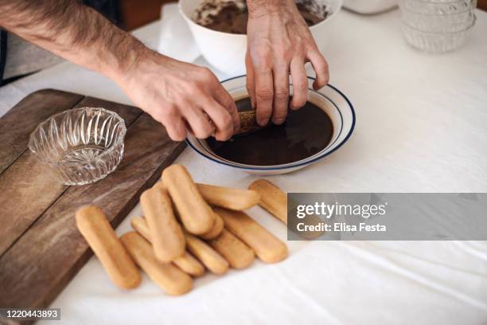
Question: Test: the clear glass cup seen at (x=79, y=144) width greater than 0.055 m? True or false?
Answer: True

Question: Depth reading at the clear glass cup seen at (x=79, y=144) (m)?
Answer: Around 0.974 m

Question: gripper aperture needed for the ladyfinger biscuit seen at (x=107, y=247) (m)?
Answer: Around 0.029 m

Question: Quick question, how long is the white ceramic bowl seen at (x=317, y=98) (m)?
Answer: Around 0.201 m

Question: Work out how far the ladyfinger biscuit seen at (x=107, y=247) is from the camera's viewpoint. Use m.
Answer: Around 0.817 m

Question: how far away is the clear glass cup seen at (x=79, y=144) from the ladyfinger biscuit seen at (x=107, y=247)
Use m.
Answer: Around 0.202 m

